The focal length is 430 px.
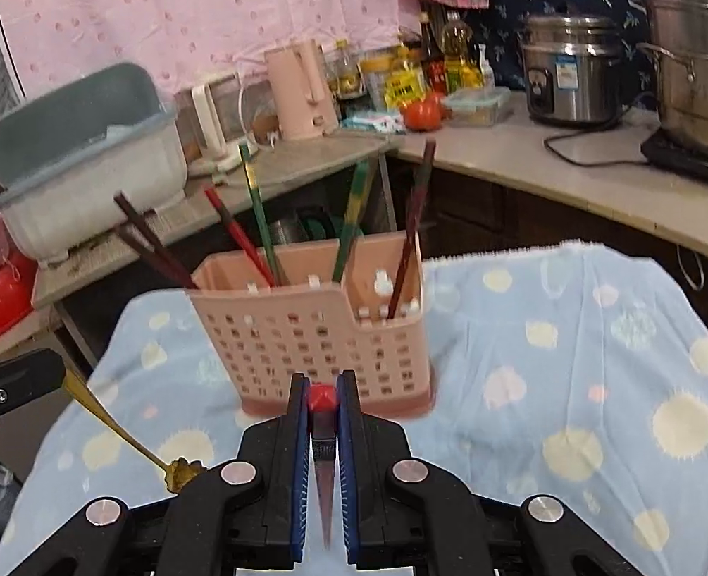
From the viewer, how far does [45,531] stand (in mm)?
296

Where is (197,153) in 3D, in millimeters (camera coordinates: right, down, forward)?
(-393, -342, 1023)

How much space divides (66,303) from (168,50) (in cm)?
64.0

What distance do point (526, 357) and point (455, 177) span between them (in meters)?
0.668

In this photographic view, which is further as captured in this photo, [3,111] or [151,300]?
[3,111]

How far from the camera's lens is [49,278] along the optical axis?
664 millimetres

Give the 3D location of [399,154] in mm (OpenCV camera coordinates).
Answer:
(102, -289, 920)

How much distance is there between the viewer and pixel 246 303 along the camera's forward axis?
0.324m

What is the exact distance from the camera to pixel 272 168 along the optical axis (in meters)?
0.883

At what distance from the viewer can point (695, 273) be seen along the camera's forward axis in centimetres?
51.2

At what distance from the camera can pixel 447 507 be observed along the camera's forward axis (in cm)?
6.8

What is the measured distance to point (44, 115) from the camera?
0.703m

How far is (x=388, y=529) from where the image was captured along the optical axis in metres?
0.067

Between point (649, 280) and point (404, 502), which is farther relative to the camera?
point (649, 280)

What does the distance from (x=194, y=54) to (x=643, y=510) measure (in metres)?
1.181

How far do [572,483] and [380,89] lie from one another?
1.093 m

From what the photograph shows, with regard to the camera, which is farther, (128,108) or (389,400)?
(128,108)
